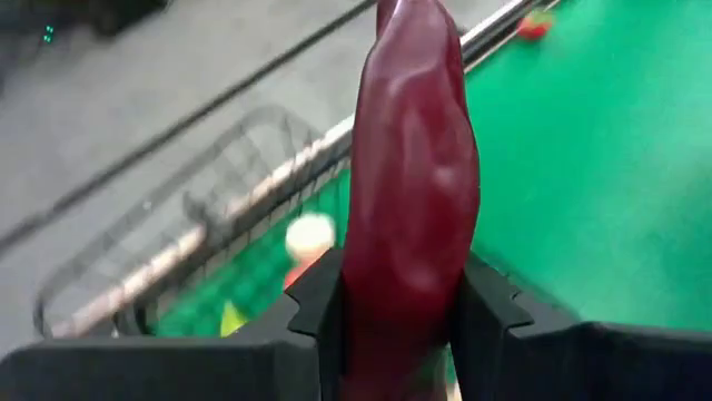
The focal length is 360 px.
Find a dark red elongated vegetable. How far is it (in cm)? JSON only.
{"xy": [409, 189], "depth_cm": 7.9}
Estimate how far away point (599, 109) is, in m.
0.399
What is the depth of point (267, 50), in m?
1.960
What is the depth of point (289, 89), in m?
1.781
